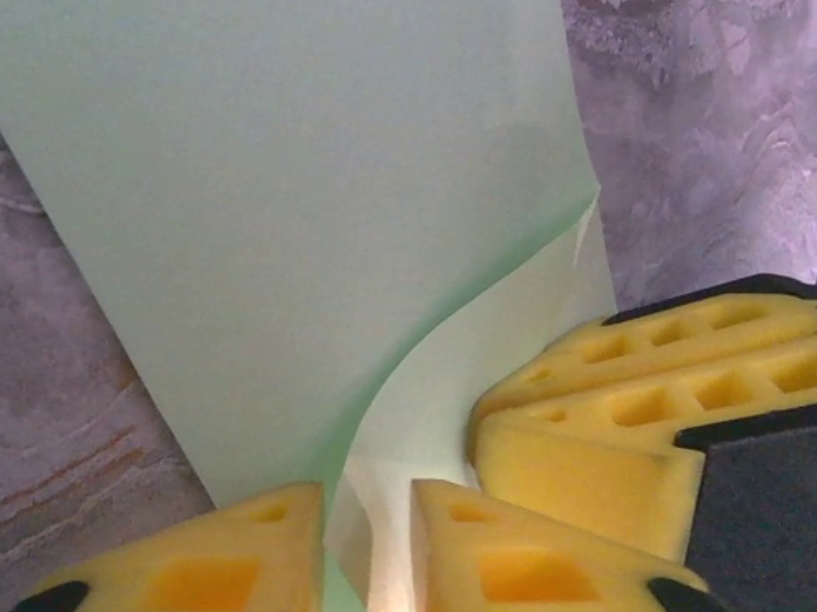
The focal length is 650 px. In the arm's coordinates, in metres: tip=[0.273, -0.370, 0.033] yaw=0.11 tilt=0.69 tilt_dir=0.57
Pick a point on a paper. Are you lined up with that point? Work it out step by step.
Paper: at (278, 97)
Spot straight below the gripper: (310, 478)
Error right in the picture ≈ -0.004 m
Error up in the picture ≈ 0.059 m
Picture right, in the arm's axes = (cos(yaw), sin(yaw)) = (cos(0.11), sin(0.11)) = (0.994, 0.110)
Picture up, in the arm's axes = (-sin(yaw), cos(yaw)) = (-0.110, 0.994)
Move = error right * picture right + error up * picture up = -0.004 * (0.994, 0.110) + 0.059 * (-0.110, 0.994) = (-0.010, 0.058) m
Goal = tip + move = (0.273, -0.370) + (-0.010, 0.058) = (0.263, -0.312) m
Distance to move = sqrt((-0.010)^2 + 0.058^2) = 0.059 m
Lined up (within 0.02 m)? 0.059 >= 0.02, so no
